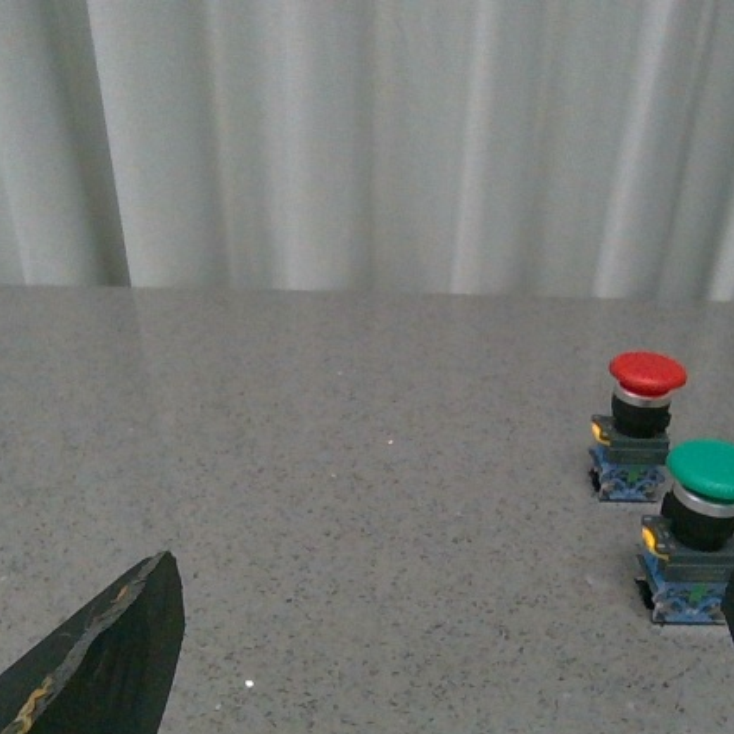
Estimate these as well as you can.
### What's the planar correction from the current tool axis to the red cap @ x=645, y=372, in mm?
The gripper should go 123 mm right and 83 mm down.

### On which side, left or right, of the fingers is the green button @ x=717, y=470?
The answer is right.

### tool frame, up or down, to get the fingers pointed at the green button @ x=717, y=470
Shift down.

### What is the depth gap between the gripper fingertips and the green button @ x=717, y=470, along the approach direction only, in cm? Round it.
14 cm along the approach axis.

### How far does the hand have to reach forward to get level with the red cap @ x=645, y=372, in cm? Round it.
Around 23 cm to go.

